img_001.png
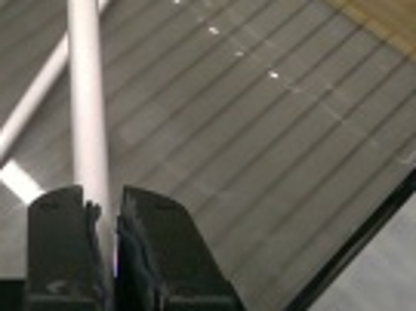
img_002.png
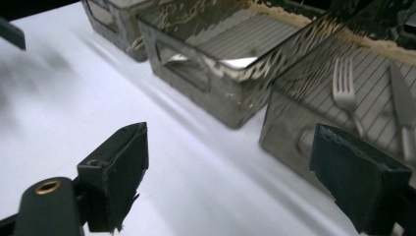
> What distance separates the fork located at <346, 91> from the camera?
roughly 24.8 centimetres
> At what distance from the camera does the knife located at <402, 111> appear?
roughly 22.8 centimetres
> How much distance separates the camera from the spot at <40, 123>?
roughly 23.8 centimetres
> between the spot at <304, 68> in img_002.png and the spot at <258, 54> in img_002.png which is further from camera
the spot at <258, 54> in img_002.png
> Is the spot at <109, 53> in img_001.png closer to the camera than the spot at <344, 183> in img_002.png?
no
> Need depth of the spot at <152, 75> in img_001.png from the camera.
roughly 24.6 centimetres
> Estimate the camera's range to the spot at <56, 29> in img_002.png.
roughly 38.8 centimetres
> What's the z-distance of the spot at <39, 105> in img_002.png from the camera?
roughly 25.8 centimetres
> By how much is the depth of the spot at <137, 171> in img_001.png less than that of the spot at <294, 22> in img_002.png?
13.5 centimetres
